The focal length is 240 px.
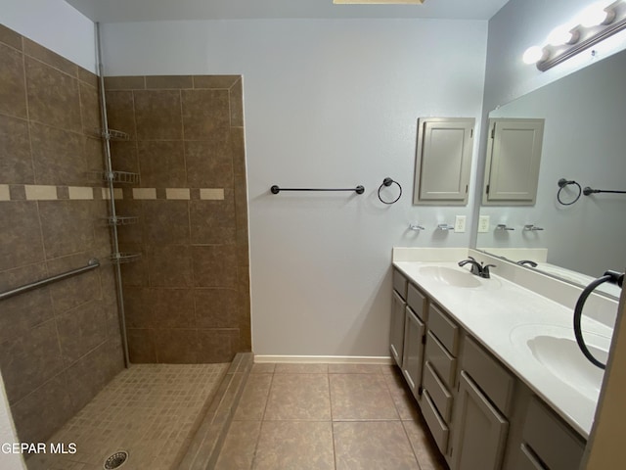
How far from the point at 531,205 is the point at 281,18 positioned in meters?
2.00

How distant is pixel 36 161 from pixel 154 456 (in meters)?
1.73

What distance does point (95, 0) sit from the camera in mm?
1504

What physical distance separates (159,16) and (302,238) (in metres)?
1.79

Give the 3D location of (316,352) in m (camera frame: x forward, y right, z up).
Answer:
(2.01, 0.03, -0.97)

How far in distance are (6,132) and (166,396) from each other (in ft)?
5.82

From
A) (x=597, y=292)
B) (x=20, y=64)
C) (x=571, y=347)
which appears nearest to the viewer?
(x=571, y=347)

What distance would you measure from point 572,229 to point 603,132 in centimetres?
43

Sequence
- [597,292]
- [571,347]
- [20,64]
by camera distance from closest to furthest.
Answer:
[571,347], [597,292], [20,64]

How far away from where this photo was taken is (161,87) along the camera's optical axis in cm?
174

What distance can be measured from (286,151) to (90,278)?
1608 millimetres

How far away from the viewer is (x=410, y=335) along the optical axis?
1.59 metres

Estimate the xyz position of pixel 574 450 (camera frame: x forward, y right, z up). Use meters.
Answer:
(0.60, 0.64, -0.53)

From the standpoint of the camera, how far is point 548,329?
0.98 meters

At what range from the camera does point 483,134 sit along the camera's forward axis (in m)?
1.74

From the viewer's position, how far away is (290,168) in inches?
71.7

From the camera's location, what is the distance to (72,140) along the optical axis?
60.3 inches

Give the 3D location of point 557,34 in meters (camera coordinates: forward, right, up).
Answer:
(1.21, 1.21, 0.99)

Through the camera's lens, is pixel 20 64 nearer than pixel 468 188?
Yes

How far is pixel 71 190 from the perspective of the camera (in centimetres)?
153

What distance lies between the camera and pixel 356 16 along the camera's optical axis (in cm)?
165

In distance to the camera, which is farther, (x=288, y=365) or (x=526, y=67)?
(x=288, y=365)
